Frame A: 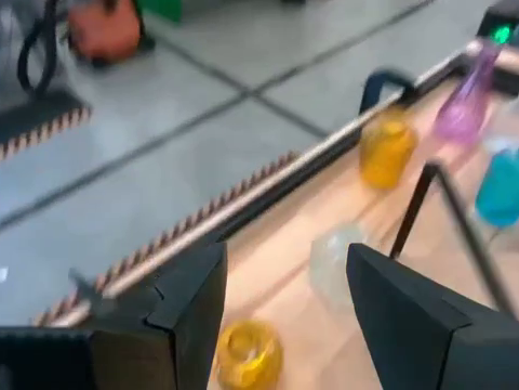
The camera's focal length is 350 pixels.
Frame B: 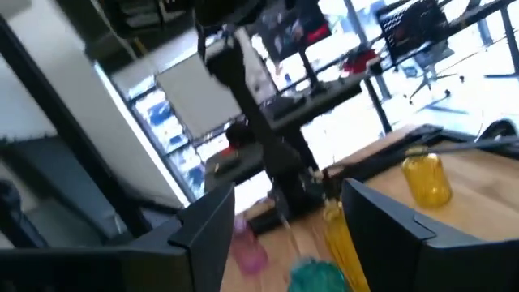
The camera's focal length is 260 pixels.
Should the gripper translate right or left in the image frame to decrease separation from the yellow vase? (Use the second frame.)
right

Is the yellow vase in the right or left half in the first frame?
right

